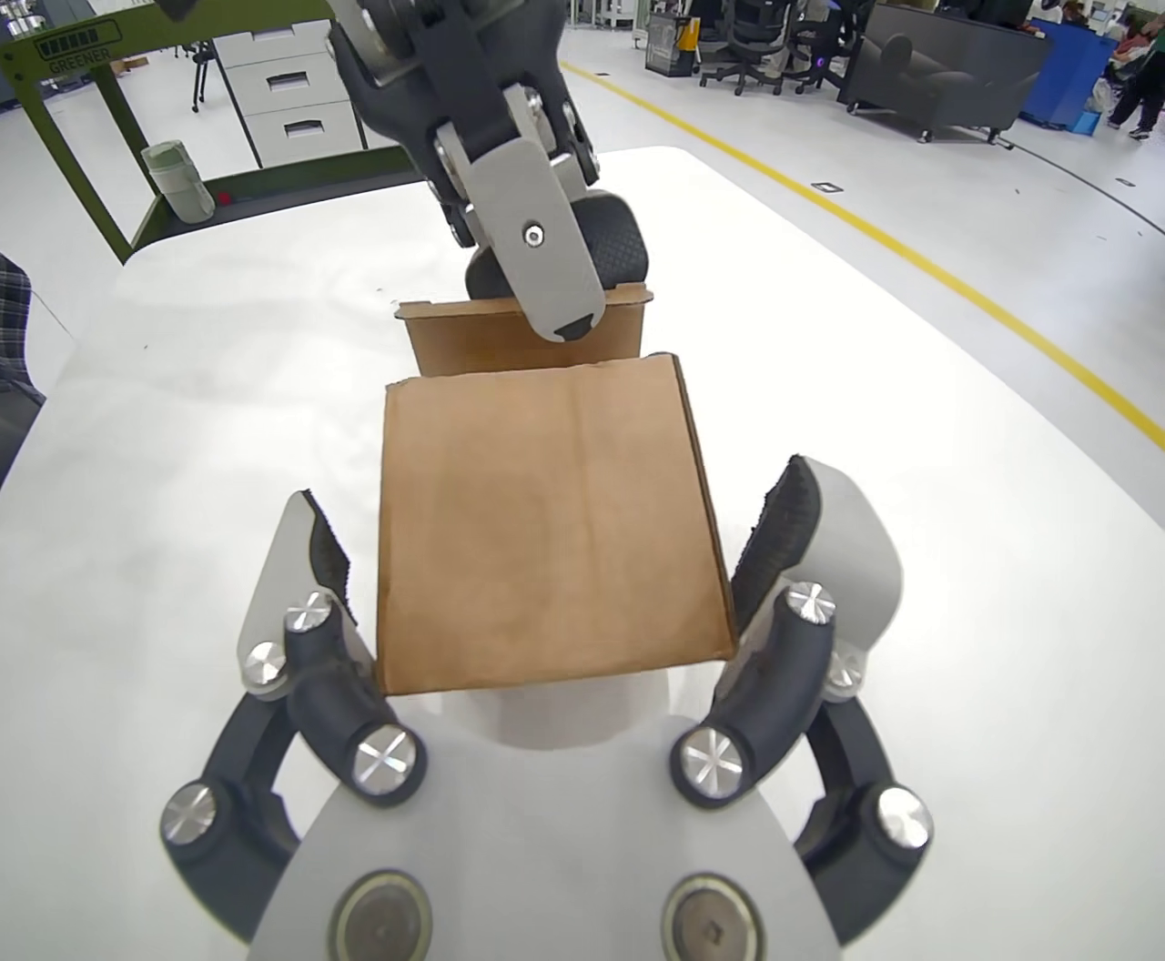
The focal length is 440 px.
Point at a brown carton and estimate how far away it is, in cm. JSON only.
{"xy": [548, 525], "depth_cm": 10.1}
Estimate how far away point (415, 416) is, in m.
0.115
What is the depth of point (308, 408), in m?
0.259
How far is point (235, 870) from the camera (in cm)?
5.4
